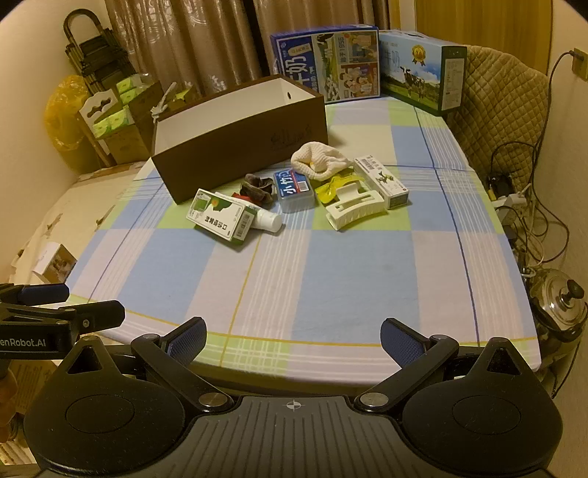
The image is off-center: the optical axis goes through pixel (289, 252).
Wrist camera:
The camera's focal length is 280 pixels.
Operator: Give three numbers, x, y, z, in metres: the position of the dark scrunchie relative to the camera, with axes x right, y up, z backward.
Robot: (-0.057, 0.106, -0.433)
